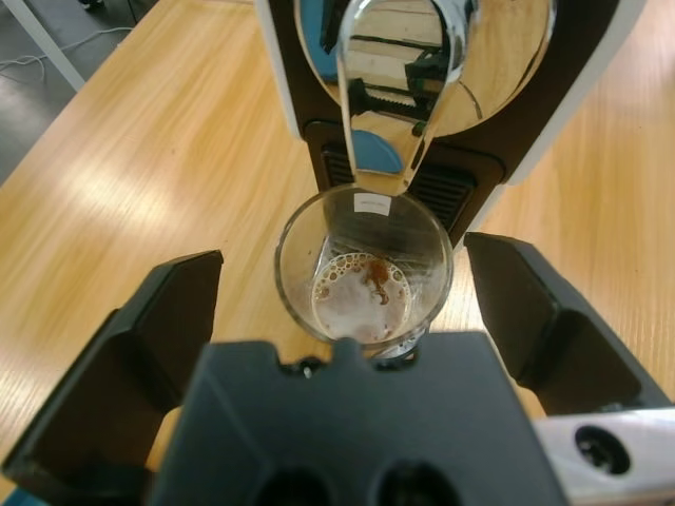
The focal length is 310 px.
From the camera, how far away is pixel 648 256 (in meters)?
0.232

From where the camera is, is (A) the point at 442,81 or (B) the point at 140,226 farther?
(B) the point at 140,226

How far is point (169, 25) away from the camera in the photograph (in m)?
0.359

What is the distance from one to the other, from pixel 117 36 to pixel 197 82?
1.901 meters

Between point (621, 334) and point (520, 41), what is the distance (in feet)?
0.752

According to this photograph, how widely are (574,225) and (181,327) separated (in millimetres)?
280

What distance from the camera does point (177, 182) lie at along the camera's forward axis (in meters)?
0.276

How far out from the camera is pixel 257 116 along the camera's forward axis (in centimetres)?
30.1

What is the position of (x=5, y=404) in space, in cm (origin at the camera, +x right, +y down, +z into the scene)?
(-24.2, 9.4, 21.3)

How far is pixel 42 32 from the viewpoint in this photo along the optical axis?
1.063 meters

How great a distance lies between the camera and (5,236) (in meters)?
0.264

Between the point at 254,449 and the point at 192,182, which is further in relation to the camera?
the point at 192,182

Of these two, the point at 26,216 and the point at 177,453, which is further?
the point at 26,216

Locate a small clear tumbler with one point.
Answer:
(364,275)

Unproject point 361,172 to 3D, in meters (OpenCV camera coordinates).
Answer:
(0.005, -0.032, 0.099)

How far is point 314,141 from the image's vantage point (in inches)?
5.22

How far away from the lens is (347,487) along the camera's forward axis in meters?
0.039

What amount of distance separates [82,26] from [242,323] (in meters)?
2.373
